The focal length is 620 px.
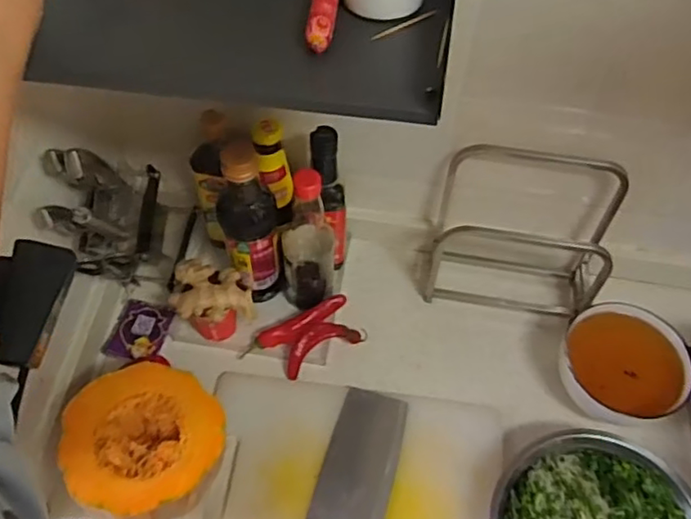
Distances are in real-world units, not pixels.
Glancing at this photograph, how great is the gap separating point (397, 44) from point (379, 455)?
0.504 meters

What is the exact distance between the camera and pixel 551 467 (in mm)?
742

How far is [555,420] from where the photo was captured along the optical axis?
81.2cm

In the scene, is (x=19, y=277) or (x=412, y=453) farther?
(x=412, y=453)

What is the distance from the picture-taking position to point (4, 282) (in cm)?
33.4

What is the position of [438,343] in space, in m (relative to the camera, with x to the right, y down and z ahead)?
(0.130, 0.118, 0.863)

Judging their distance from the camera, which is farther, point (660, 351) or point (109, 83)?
point (660, 351)

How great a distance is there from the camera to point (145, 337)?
848 mm

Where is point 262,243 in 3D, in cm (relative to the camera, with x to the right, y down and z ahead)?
(-10.5, -1.9, 78.5)

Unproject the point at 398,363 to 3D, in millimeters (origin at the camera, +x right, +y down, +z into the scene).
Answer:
(73, 145, 849)

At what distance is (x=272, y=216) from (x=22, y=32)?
0.409m

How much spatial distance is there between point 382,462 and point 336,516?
0.087 m

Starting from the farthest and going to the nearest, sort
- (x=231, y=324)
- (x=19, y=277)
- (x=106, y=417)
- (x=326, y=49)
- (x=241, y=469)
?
(x=231, y=324)
(x=241, y=469)
(x=106, y=417)
(x=326, y=49)
(x=19, y=277)

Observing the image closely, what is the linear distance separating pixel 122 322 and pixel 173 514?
0.333m

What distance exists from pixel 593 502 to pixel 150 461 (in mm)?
507

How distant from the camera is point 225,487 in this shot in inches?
29.25

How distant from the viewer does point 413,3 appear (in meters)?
0.475

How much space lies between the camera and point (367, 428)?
0.777m

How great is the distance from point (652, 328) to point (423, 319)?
0.294 metres

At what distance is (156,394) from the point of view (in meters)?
0.704

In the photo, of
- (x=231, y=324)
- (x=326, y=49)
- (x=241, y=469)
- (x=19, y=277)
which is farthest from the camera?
(x=231, y=324)

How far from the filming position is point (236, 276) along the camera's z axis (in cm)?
79.9

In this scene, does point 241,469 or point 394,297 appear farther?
point 394,297
